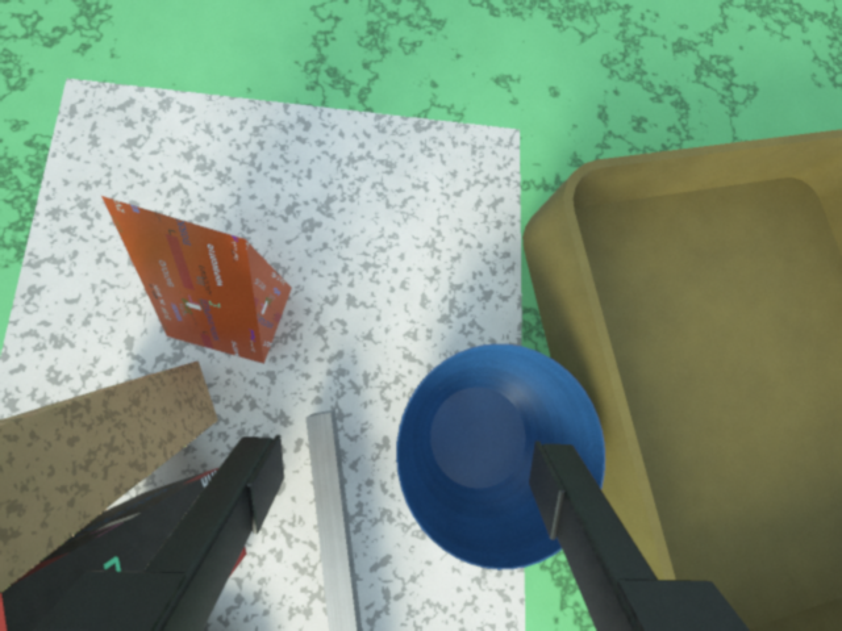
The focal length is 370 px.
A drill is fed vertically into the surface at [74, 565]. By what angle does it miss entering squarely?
Approx. 90 degrees
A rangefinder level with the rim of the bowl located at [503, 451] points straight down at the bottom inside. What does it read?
Approx. 5.1 cm
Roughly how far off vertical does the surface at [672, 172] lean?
Approx. 0 degrees
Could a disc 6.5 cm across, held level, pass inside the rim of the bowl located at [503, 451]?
Yep
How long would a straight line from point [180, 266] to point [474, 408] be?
Approx. 19.1 cm
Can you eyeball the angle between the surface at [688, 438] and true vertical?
Approx. 90 degrees
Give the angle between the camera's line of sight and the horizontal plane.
Approx. 78 degrees
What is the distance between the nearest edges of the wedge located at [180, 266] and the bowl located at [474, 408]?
Approx. 9.6 cm
